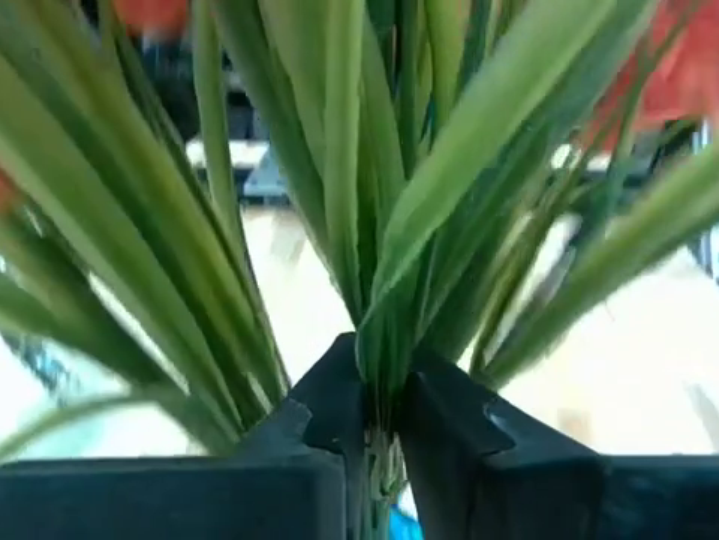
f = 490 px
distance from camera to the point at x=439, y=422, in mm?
70
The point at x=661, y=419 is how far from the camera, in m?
0.312
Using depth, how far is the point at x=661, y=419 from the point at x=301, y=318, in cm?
25.7
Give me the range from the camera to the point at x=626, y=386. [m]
0.334
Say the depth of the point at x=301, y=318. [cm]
39.5
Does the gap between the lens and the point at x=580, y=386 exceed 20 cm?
Yes
